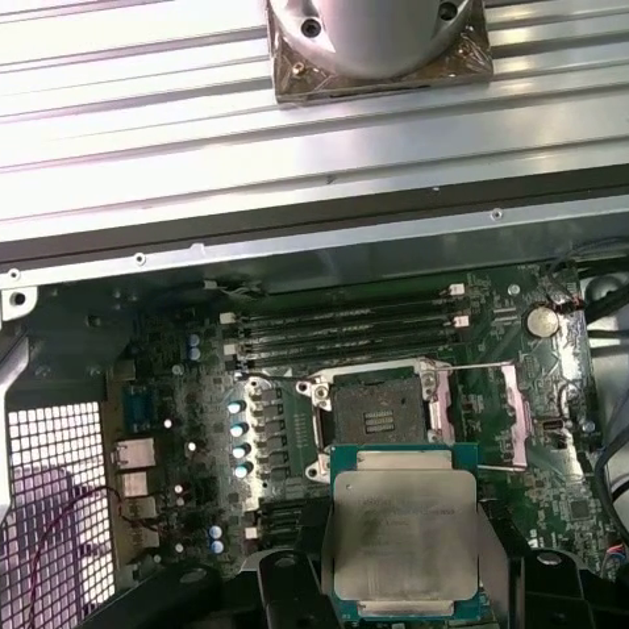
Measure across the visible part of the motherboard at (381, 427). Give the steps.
True size ≈ 29.9 cm
Edges: (119, 441), (594, 416)
Apparent size = sqrt((594 - 119)^2 + (441 - 416)^2) = 476 px
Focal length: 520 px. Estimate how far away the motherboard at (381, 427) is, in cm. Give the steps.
Distance from the camera = focal length * true size / apparent size = 520 * 29.9 / 476 = 32.7 cm
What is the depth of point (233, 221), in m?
0.200
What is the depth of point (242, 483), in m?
0.339
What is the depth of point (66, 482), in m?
0.269
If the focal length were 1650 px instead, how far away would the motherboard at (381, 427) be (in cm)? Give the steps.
Distance from the camera = focal length * true size / apparent size = 1650 * 29.9 / 476 = 103.6 cm
